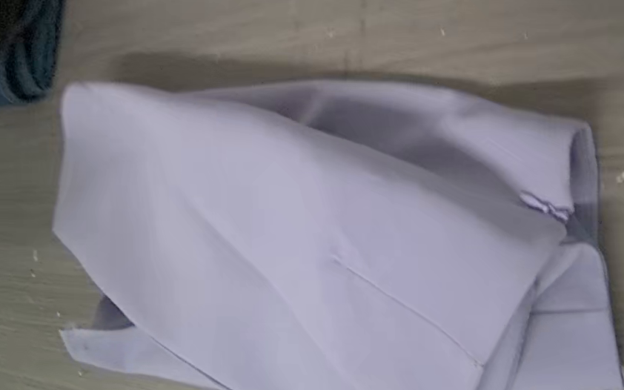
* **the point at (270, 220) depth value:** 31.2cm.
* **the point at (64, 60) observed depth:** 57.2cm.
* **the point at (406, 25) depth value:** 31.8cm.
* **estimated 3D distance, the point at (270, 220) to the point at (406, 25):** 14.5cm.
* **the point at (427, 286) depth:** 24.5cm.
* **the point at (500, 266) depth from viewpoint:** 22.3cm.
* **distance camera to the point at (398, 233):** 25.3cm.
